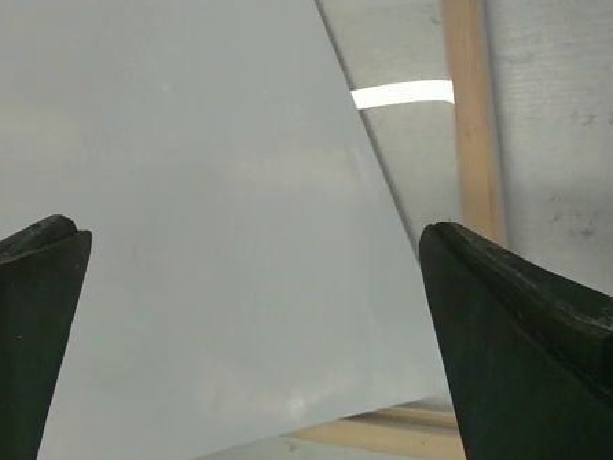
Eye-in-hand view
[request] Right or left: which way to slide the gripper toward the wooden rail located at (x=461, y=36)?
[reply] right
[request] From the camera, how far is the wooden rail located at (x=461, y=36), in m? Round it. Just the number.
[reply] 0.30
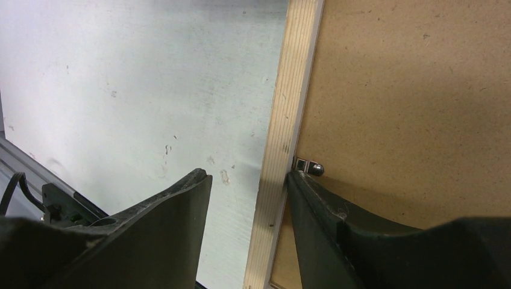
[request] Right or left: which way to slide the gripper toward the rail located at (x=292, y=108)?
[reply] right
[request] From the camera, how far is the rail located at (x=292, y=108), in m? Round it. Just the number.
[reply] 0.14
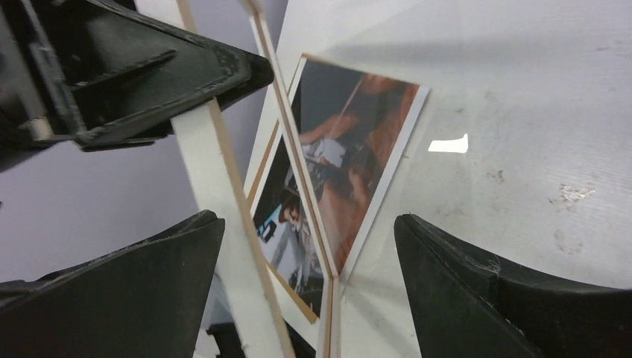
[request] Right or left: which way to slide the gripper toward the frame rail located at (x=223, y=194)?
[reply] left
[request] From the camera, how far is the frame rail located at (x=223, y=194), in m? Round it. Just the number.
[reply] 0.16
